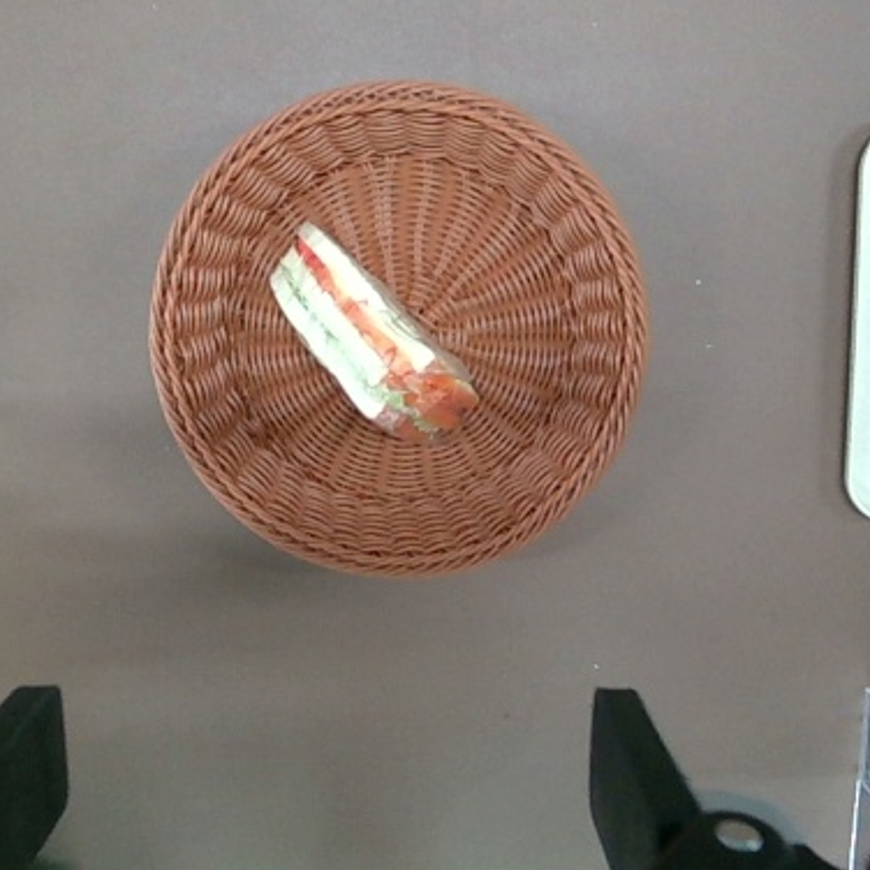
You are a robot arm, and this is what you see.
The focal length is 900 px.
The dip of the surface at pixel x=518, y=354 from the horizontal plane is 1°.
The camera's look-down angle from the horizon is 76°.
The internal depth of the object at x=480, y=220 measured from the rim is 44 millimeters.
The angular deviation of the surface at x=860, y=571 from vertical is 90°.
